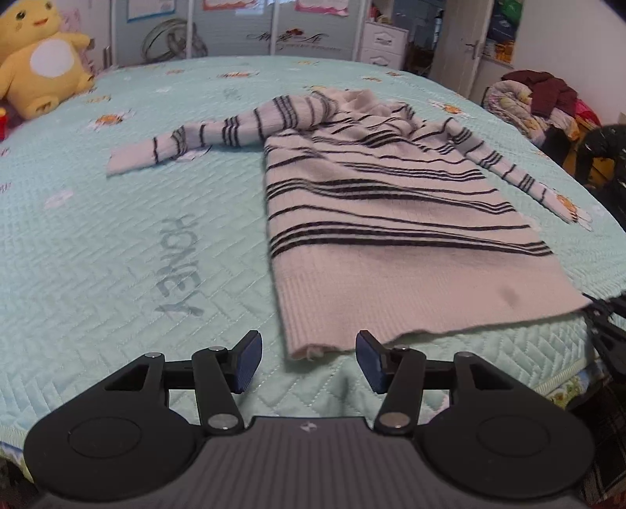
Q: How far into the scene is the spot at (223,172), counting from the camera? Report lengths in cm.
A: 33.7
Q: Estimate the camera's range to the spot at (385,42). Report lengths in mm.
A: 1846
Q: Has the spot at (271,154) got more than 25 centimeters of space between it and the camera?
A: yes
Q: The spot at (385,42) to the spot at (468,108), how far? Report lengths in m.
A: 1.551
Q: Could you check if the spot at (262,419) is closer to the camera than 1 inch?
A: no
